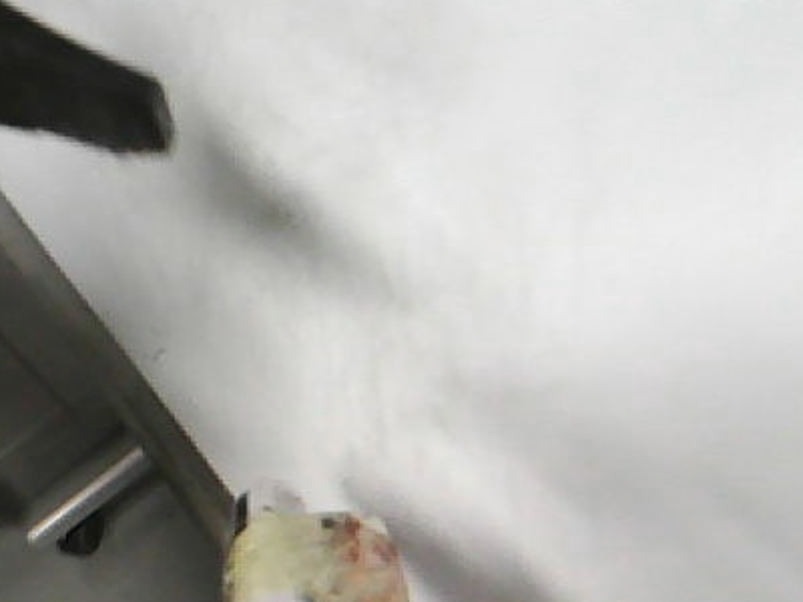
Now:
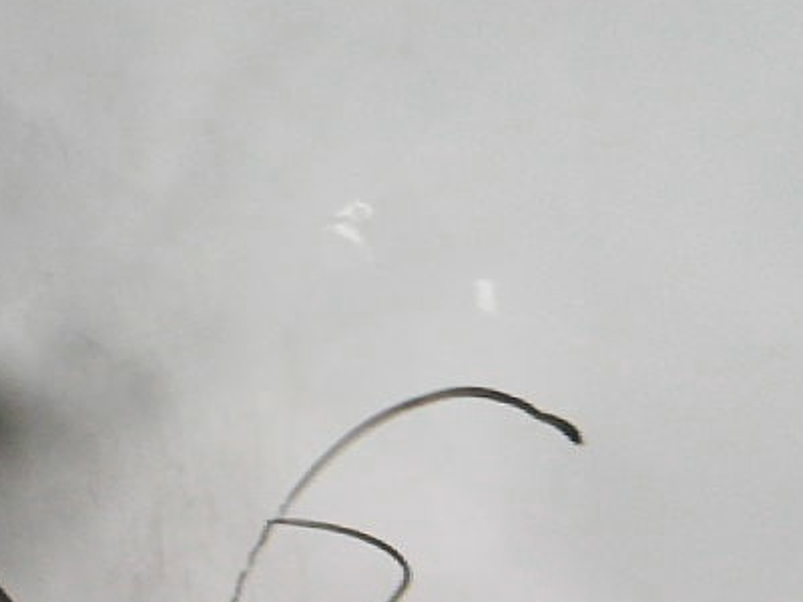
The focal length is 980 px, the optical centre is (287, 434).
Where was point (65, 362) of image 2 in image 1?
[243, 145]
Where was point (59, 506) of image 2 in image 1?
[248, 342]
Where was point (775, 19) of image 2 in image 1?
out of view
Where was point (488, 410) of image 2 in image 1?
out of view
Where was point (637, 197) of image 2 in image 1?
out of view
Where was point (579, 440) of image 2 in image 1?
out of view
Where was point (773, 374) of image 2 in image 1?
out of view
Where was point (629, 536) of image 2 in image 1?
out of view
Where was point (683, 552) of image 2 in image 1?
out of view
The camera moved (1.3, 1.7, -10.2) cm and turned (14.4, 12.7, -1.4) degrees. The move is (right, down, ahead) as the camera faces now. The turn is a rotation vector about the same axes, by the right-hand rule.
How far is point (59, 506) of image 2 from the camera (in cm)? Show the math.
In image 1: (248, 342)
Lens distortion: small
Without the rotation = (248, 342) rotated by (-14.4, -12.7, 1.4) degrees = (22, 588)
Parallax in y = 588 − 506 = 82 px
Pixels from centre = 588 − 434 = 154 px
Depth = (focal length × move down − pixels from centre × move ahead) ÷ parallax = (980 × 1.7 − 154 × (-10.2)) ÷ 82 = (1666 − (-1570.8)) ÷ 82 = 3236.8 ÷ 82 = 39.5 cm
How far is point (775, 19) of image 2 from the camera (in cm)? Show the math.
In image 1: out of view, so can't triangulate
Depth by eye ≈ 22.5 cm
